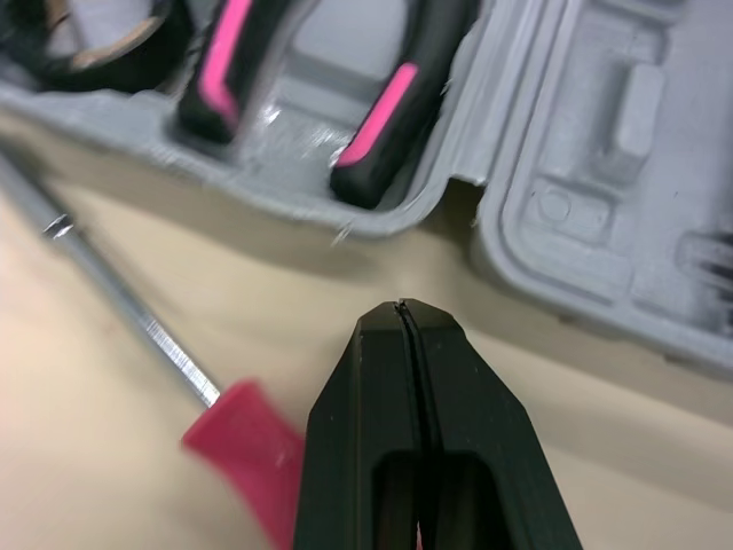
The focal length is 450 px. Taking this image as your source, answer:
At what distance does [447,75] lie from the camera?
10.1cm

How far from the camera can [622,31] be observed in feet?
0.36

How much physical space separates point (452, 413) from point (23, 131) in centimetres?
11.6

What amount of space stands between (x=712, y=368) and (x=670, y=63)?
73 mm

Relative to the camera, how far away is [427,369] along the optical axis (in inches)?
2.66

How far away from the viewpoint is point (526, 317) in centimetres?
10.5

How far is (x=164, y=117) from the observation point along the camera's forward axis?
0.323ft

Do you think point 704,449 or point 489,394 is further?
point 704,449

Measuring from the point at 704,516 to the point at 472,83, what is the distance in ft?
0.36

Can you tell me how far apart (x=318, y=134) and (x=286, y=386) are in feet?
0.20

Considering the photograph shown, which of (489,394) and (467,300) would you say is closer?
(489,394)

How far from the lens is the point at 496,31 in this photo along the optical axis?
0.342ft

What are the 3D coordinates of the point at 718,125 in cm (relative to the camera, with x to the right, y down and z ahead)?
(8.5, -3.5, 10.5)

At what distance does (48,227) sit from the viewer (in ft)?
0.37

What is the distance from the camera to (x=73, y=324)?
0.11 metres

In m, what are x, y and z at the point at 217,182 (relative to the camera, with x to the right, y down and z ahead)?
(-0.030, -0.019, 0.093)

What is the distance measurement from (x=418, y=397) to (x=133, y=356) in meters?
0.08

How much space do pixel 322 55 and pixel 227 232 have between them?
5.0 centimetres

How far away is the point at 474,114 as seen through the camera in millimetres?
100

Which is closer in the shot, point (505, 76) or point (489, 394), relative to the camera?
point (489, 394)

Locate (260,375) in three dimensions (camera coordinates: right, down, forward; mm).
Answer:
(-24, 24, 105)
